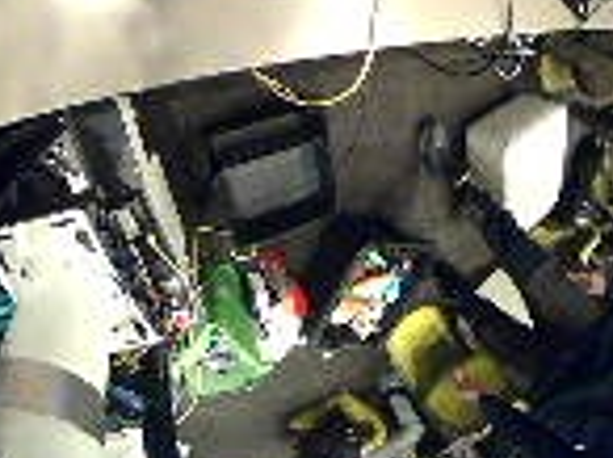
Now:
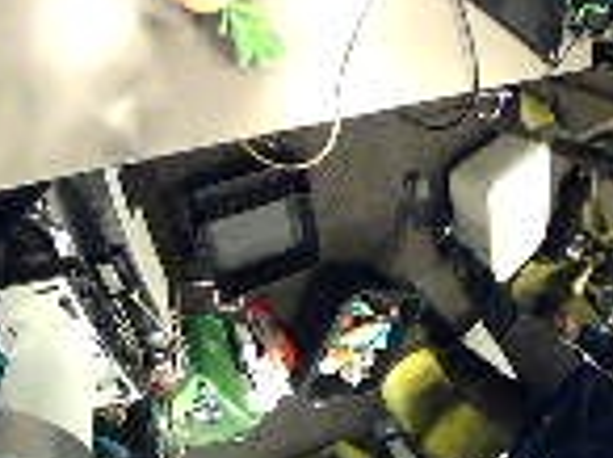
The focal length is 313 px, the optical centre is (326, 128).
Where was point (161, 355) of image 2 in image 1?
[176, 302]
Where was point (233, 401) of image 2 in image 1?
[245, 350]
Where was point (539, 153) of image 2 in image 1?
[557, 115]
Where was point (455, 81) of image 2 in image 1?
[488, 19]
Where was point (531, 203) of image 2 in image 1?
[545, 166]
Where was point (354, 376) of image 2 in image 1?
[365, 326]
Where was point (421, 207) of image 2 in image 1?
[437, 160]
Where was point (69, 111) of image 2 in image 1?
[92, 35]
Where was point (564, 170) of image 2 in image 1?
[581, 135]
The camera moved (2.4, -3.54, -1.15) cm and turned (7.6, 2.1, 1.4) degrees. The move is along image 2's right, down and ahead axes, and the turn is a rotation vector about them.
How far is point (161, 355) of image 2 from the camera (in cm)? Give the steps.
In image 1: (176, 302)
Lens distortion: too large to triangulate
Depth by eye ≈ 63.3 cm
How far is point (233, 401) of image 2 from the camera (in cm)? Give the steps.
In image 1: (245, 350)
Lens distortion: too large to triangulate
Depth by eye ≈ 74.7 cm
